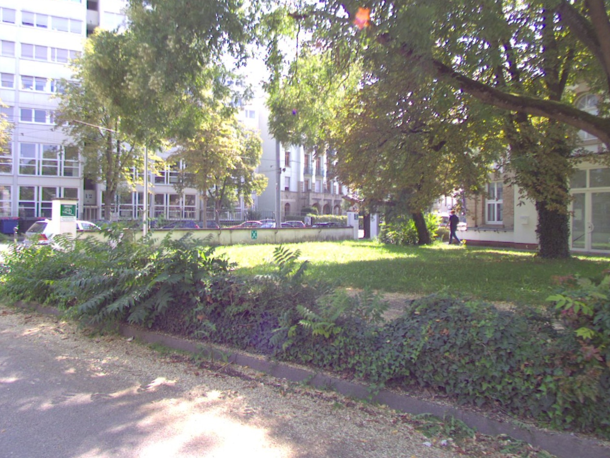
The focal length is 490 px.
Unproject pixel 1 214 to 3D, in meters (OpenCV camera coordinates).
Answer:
(-26.22, -1.20, 39.71)

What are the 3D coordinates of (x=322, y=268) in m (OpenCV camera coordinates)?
(0.39, 0.90, 11.64)

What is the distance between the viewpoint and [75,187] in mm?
42495

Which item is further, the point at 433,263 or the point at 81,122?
the point at 81,122

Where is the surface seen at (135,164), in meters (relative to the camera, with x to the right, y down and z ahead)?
(-14.24, -5.24, 39.67)

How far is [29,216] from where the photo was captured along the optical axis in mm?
40700

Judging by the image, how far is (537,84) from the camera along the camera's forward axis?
12.5 metres

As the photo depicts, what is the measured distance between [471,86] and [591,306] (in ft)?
12.8

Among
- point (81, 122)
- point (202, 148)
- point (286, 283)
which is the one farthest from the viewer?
point (81, 122)

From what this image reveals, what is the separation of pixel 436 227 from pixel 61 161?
33.8 metres

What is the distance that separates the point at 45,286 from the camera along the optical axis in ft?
21.8

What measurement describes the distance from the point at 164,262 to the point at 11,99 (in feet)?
143

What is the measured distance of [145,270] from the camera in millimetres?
5367

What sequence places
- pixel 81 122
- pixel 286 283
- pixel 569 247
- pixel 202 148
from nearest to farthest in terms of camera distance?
pixel 286 283 → pixel 569 247 → pixel 202 148 → pixel 81 122

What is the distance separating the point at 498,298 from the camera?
7545mm

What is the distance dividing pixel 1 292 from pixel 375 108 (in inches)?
387

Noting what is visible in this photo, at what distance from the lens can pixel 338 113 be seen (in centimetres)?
1600

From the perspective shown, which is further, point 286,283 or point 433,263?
point 433,263

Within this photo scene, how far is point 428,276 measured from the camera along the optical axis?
10262 millimetres

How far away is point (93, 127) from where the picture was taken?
109ft

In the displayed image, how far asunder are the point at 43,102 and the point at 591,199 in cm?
4132

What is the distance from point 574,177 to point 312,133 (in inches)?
276

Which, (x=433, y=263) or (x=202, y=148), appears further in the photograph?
(x=202, y=148)
